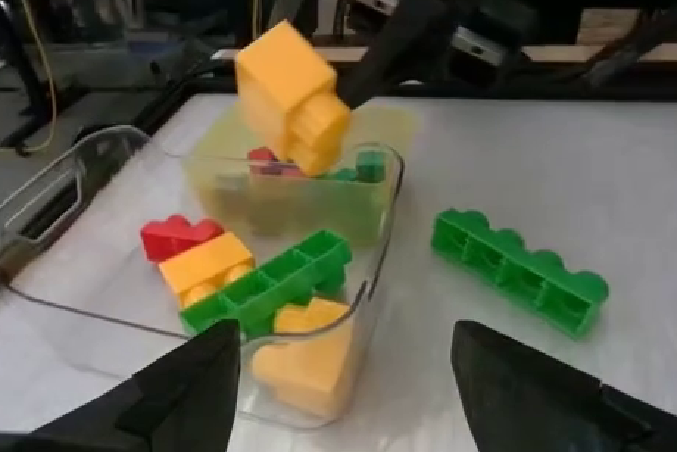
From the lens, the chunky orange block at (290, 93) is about 9.6 inches away.
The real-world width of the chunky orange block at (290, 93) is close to 2.9 inches.
